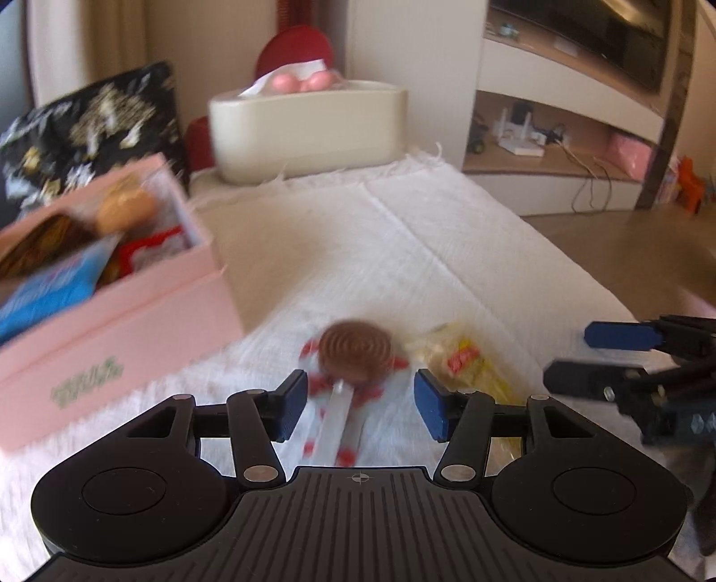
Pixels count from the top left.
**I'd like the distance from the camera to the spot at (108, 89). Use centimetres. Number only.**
21.9

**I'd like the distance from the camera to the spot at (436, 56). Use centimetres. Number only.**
80.6

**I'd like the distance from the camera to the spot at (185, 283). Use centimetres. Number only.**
14.2

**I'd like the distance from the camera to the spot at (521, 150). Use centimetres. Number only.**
133.8

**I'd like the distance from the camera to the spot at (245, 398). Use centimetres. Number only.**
9.4

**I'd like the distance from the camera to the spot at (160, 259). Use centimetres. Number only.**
22.5

